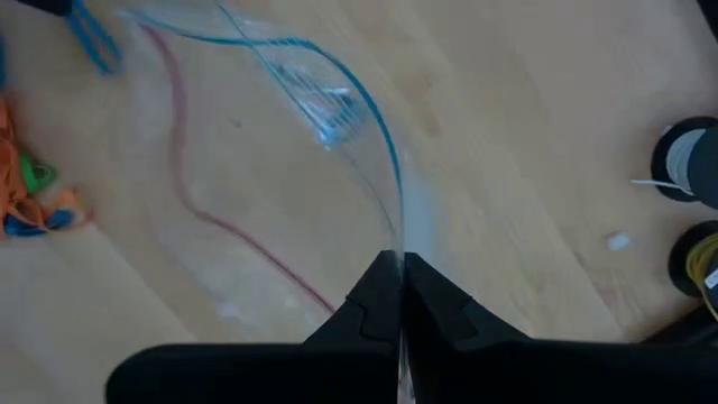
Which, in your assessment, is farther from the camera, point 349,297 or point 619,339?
point 619,339

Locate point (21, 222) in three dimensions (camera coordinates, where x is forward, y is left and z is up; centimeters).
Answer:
(27.7, 26.1, -1.5)

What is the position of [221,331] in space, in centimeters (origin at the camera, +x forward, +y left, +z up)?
(30.6, 11.9, -10.8)

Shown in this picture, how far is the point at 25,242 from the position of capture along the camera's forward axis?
11.43 inches

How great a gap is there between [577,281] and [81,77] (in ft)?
1.369

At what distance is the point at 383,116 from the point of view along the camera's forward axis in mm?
274

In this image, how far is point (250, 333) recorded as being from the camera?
0.307 meters

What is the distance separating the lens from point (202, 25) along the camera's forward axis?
26.0cm

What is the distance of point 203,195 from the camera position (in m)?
0.284

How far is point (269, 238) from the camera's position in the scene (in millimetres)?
291

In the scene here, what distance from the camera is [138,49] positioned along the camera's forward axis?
0.863ft

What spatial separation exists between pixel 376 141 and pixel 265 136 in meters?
0.084

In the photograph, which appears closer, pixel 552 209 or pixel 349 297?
pixel 349 297

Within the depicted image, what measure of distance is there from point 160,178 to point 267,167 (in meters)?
0.084

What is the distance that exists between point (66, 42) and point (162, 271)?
18.3cm

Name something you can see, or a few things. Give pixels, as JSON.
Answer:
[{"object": "clear plastic bag", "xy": [327, 102]}]

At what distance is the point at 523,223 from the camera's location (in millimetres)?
290

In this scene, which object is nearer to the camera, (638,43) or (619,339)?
(638,43)
